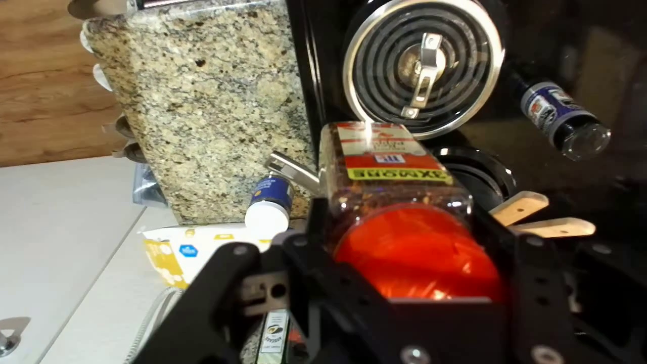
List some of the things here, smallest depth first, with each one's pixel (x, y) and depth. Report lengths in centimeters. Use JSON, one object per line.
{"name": "wooden handle utensil", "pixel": [523, 204], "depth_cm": 32.7}
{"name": "dark glass bottle", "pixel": [573, 131], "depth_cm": 36.4}
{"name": "coil stove burner", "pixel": [426, 66], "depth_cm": 38.6}
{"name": "blue bottle with white cap", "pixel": [268, 212], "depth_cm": 54.5}
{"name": "white and yellow packet", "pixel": [179, 254], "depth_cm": 65.7}
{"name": "clear plastic bag", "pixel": [146, 191], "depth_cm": 96.9}

